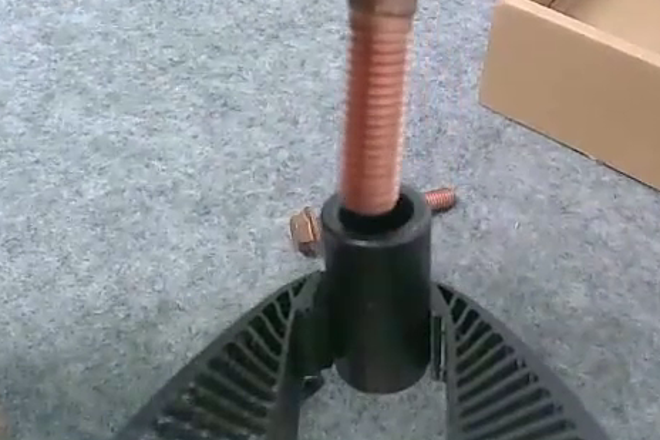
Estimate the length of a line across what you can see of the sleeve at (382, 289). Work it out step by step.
True span: about 2.1 cm
Edges: (320, 287), (430, 292)
Span in the image = sqrt((430 - 320)^2 + (292 - 287)^2) = 110 px
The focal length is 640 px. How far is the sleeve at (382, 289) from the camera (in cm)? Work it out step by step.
Distance from the camera = focal length * true span / span in the image = 640 * 2.1 / 110 = 12.2 cm
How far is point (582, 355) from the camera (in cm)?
25.7
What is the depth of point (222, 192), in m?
0.29
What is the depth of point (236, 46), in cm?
35.0
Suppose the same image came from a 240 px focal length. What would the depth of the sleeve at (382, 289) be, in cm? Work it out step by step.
Distance from the camera = focal length * true span / span in the image = 240 * 2.1 / 110 = 4.6 cm
